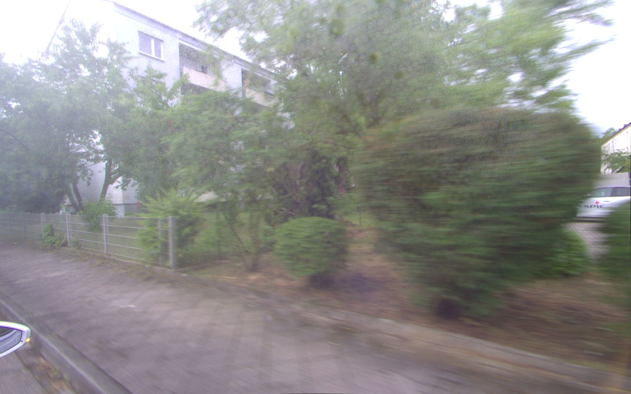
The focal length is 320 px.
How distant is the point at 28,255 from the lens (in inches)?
332

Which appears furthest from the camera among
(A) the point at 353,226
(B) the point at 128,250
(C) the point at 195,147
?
(A) the point at 353,226

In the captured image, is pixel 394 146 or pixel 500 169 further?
pixel 394 146

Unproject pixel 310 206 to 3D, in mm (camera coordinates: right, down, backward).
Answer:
(-146, 90, -8449)

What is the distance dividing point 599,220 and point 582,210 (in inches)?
27.5

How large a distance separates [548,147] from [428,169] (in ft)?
2.72

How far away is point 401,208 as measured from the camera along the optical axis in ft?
9.02

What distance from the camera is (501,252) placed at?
2.82m

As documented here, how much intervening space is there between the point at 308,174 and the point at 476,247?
6.21 metres

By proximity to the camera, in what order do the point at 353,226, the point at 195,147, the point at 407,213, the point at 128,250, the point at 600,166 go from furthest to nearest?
the point at 353,226
the point at 128,250
the point at 195,147
the point at 407,213
the point at 600,166

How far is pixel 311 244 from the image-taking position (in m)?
4.66

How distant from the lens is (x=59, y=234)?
9.17 metres

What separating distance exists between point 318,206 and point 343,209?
0.80 meters

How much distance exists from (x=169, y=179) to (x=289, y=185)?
3.36m

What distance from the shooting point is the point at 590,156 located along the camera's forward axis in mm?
2298

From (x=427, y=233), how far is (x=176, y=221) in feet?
15.2

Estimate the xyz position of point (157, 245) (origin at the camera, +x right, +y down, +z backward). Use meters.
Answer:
(-2.89, 0.75, -5.91)

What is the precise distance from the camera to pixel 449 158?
2.47m

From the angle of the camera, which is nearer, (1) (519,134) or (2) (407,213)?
(1) (519,134)

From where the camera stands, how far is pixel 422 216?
3.15 metres

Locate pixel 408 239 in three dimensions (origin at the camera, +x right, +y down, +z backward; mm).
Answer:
(789, 300, -2765)

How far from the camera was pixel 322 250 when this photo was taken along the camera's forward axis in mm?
4085
